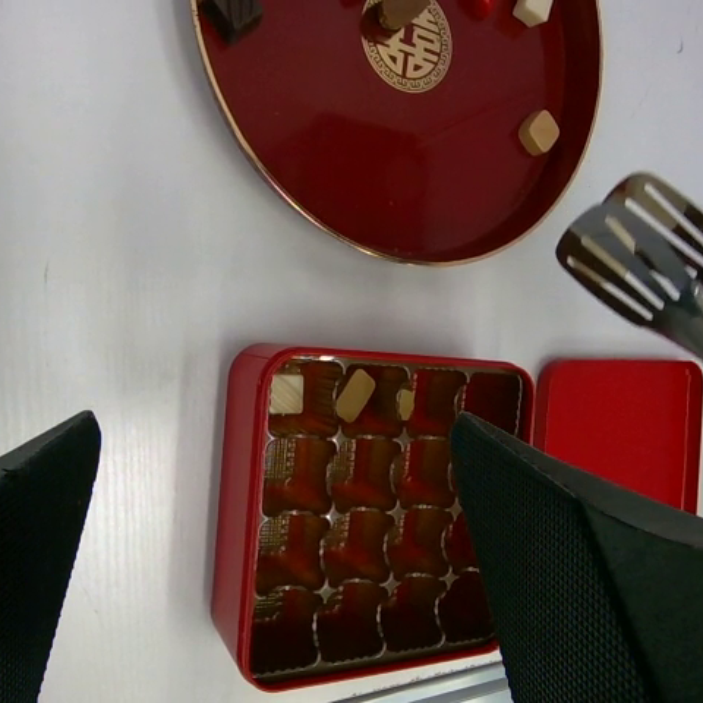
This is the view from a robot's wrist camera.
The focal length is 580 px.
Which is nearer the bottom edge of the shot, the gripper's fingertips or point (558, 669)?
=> point (558, 669)
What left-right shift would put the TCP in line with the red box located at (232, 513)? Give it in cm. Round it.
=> 3 to the left
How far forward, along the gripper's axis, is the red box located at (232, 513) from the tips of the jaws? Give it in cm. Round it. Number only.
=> 5
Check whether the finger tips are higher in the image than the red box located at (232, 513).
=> yes
